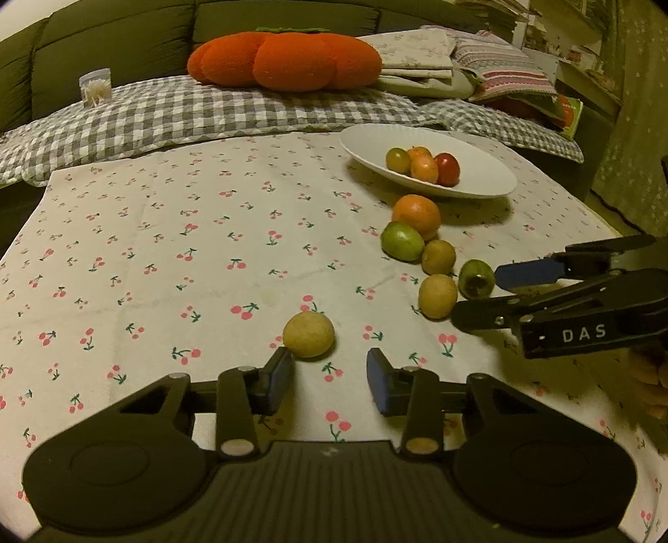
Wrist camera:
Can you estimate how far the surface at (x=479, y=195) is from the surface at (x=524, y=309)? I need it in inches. 5.9 in.
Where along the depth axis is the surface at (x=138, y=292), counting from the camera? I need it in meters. 0.189 m.
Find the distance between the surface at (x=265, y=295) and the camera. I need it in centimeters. 19.9 cm.
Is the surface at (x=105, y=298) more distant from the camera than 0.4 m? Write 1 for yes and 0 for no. 0
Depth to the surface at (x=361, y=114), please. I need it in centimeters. 46.7 cm.
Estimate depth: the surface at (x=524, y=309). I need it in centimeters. 13.6 cm.
